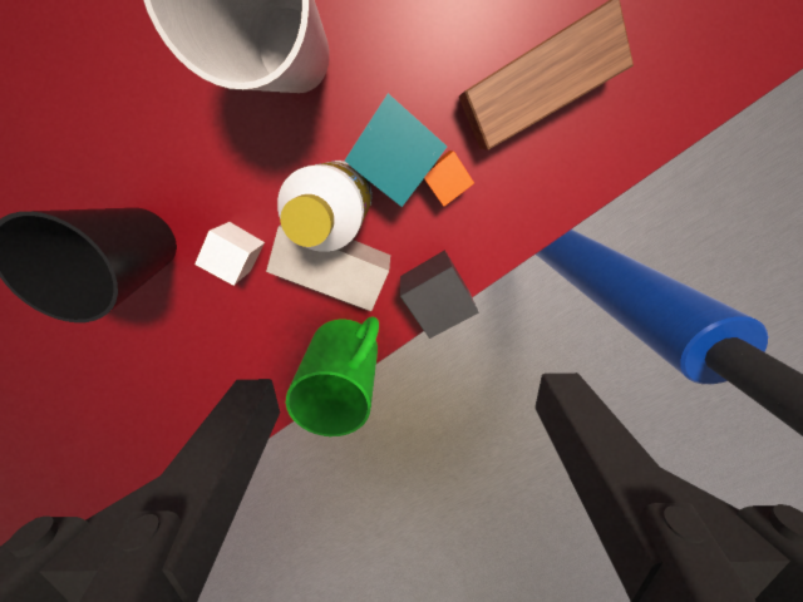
the bottle at (324, 210) L-R distance from jaws - 2 inches left
the mug at (334, 394) L/R of the gripper - Left
the block at (548, 75) forward offset from the jaw tips along the gripper's axis - 9 inches
the cube at (448, 177) distance (gripper tips) - 9 inches
depth to the point at (768, 381) - 12 inches
tip-to-cup at (246, 42) offset - 5 inches left, then 5 inches up, then 9 inches forward
fingertip approach offset of the cube at (437, 295) - 8 inches
